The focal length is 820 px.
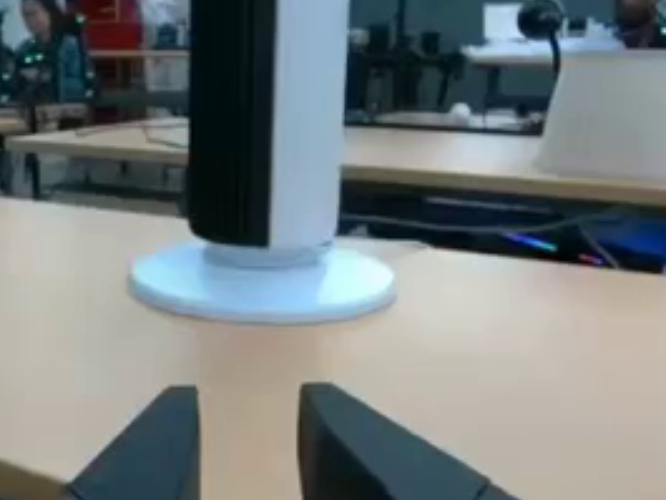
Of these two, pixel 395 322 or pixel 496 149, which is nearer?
pixel 395 322

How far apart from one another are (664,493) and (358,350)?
0.277 meters

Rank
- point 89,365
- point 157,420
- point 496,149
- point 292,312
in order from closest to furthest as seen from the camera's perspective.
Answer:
1. point 157,420
2. point 89,365
3. point 292,312
4. point 496,149

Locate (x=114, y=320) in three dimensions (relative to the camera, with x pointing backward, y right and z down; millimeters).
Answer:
(-761, -210, 67)

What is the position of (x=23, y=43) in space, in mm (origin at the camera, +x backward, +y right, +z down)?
(-3431, -1353, -908)

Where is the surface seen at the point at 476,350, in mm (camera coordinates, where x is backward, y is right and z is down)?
(-738, 121, 88)

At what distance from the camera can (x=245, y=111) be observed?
2.621 feet

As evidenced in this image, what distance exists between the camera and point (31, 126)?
9.849 ft

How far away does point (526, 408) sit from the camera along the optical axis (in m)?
0.617

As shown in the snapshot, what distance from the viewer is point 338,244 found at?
1.122 m

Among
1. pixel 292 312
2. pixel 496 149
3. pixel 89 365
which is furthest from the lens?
pixel 496 149

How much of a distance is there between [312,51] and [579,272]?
42.4 cm

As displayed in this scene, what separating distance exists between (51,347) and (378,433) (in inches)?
25.09

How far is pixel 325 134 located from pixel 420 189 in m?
0.711

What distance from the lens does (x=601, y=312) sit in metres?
0.857

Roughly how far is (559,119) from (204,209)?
2.620ft

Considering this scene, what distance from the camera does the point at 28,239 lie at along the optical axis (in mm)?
1083

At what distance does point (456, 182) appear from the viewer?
4.837 feet

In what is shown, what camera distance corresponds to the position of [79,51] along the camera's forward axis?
3.596m

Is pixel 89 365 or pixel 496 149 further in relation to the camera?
pixel 496 149

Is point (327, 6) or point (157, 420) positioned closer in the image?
point (157, 420)

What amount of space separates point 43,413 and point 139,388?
8.1 centimetres

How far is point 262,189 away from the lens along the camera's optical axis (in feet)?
2.708
